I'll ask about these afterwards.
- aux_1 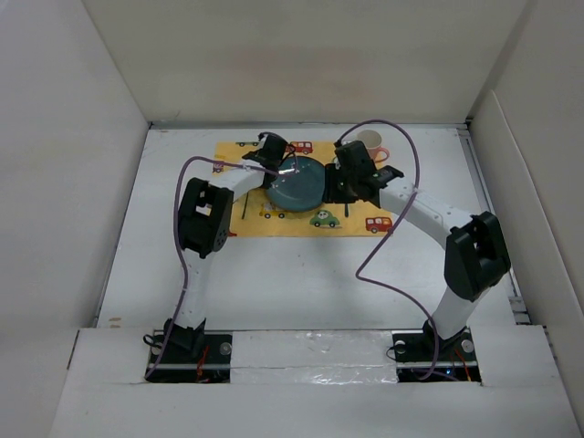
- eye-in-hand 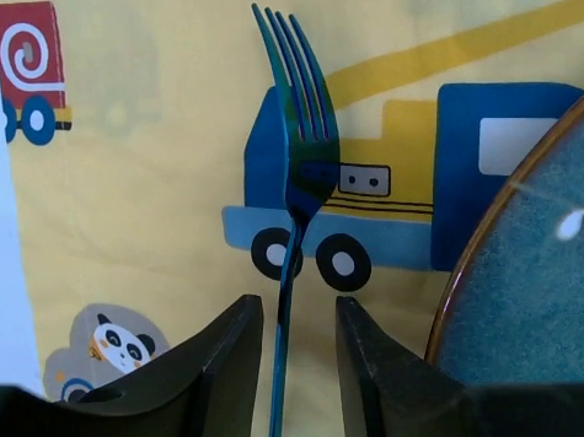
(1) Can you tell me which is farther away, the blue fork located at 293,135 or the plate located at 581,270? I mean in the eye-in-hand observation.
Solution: the blue fork
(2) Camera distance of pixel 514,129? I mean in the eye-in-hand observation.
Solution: 12.2cm
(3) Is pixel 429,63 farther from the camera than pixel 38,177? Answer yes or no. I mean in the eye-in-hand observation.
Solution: no
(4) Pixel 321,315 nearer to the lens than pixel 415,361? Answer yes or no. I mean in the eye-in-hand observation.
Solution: no
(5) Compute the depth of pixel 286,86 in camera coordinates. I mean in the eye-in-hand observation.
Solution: 14.1cm
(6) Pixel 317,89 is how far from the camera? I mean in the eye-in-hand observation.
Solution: 14.0cm
